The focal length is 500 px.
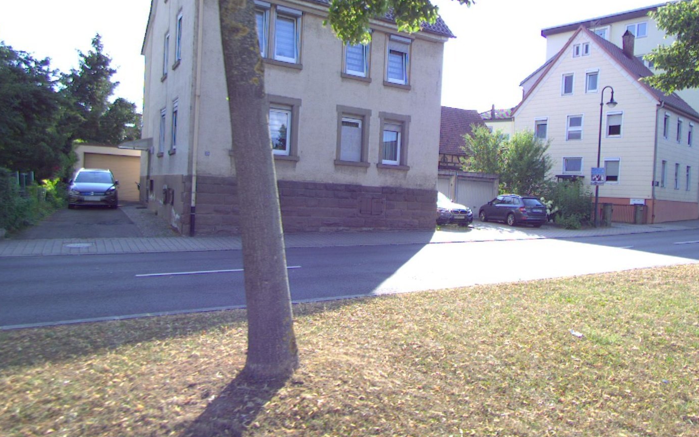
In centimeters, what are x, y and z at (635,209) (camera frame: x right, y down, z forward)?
(1660, -47, 2841)

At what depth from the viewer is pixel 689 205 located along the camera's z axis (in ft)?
113

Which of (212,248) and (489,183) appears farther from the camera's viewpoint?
(489,183)

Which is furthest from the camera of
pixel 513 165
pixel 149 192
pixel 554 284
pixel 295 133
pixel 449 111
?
pixel 449 111

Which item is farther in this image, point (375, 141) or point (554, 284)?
point (375, 141)

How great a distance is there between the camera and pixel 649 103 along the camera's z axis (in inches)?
1138

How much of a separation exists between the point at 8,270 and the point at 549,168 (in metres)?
32.3

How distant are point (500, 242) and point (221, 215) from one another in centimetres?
867

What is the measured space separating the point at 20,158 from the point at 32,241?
2719cm

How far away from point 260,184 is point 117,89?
42016mm

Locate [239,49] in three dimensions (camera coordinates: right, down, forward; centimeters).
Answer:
(-68, -100, 304)

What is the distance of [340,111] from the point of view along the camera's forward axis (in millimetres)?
16940

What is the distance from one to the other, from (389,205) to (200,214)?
6732 millimetres

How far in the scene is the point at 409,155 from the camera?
60.1 ft

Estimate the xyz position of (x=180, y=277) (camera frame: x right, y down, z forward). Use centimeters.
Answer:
(-270, 90, 804)

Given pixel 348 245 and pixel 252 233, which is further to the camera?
pixel 348 245

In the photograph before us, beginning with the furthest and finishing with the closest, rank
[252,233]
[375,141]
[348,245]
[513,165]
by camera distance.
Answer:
[513,165], [375,141], [348,245], [252,233]

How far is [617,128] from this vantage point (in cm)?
3035

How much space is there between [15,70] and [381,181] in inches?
448

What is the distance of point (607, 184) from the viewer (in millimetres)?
30813

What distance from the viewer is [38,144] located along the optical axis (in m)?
34.3

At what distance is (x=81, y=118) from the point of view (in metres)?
38.3

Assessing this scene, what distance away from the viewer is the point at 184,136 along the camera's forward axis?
14.3 metres
